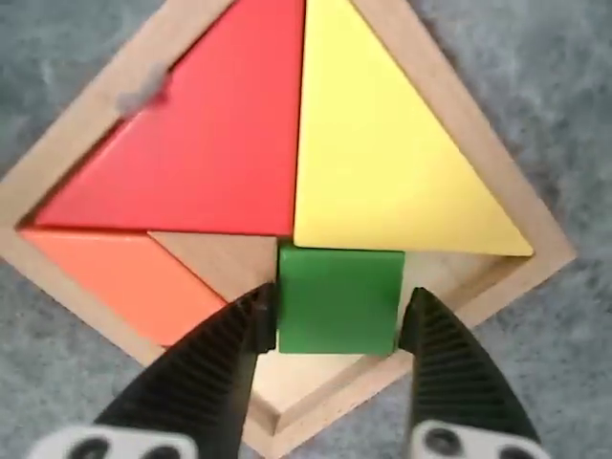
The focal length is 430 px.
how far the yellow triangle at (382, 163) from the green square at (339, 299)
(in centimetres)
The yellow triangle at (382, 163) and the green square at (339, 299) sit about 4.1 cm from each other.
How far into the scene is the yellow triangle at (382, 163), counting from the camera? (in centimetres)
Relative to the camera, the yellow triangle at (382, 163) sits at a depth of 11.3 cm.
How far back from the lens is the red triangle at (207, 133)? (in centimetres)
The estimated depth of the red triangle at (207, 133) from the camera is 10.9 cm.
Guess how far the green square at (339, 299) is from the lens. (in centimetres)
The green square at (339, 299) has a depth from the camera of 12.6 cm.
